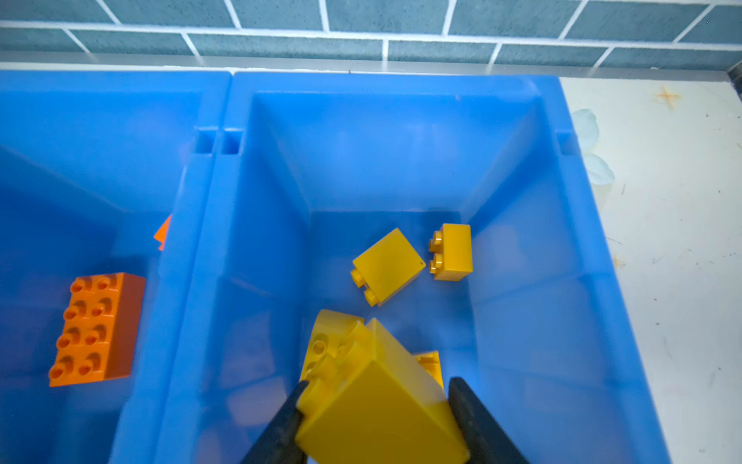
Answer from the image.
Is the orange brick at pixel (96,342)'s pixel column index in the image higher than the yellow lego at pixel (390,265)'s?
no

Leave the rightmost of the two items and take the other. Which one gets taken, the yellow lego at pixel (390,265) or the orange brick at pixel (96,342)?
the orange brick

